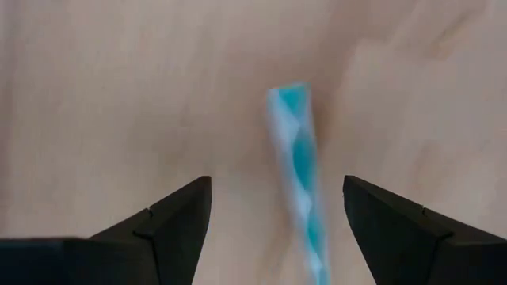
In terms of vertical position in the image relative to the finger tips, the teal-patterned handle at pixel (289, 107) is further up.
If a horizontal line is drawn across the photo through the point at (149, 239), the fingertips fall above it.
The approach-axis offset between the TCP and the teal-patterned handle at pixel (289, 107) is 1.3 cm.
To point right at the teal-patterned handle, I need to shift 0.4 cm right and 3.3 cm up.
